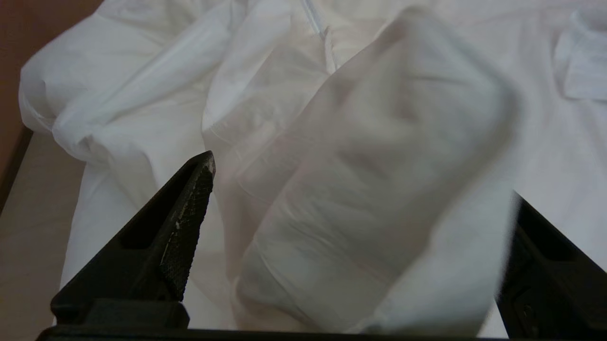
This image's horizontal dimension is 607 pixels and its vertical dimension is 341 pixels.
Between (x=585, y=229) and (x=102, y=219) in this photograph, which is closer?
(x=585, y=229)

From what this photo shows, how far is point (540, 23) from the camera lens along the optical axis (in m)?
0.516

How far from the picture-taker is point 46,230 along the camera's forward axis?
1.128 metres

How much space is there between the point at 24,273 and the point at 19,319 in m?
0.171

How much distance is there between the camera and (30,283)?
0.983m

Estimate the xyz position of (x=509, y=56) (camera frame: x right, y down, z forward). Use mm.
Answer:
(316, -183, 474)

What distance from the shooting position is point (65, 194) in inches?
49.24

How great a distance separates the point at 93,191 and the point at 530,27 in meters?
0.705

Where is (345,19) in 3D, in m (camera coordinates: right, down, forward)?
(0.078, -0.306, 0.604)

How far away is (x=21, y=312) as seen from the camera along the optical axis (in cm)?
92.1

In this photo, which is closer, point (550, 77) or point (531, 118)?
point (531, 118)

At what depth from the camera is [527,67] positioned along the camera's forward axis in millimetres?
450

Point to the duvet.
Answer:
(380, 141)

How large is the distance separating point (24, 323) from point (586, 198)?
1.335 meters

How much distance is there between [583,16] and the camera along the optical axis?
18.33 inches

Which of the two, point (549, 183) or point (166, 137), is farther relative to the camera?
point (166, 137)

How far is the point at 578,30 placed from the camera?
465 mm

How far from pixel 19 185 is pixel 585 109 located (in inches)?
72.35
